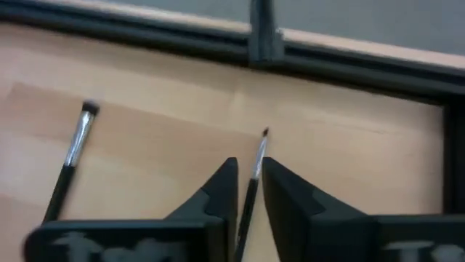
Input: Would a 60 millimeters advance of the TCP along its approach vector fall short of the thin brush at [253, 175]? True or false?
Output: False.
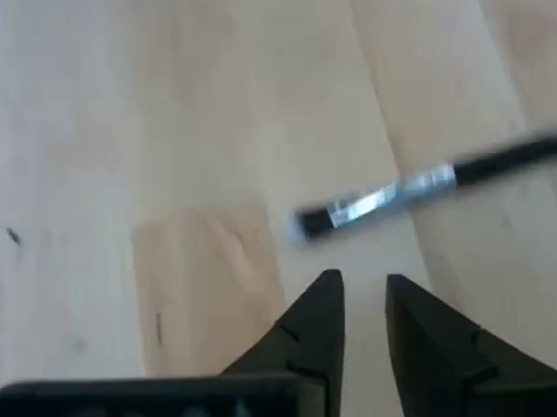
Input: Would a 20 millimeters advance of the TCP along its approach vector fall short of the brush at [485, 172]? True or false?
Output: True.
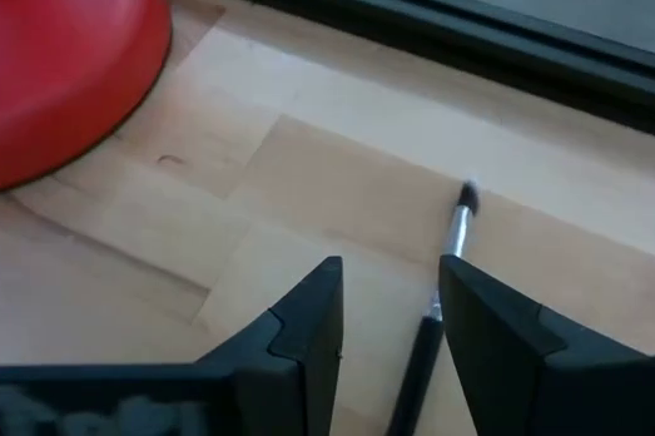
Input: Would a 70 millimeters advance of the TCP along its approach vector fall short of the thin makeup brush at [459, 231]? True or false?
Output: False.
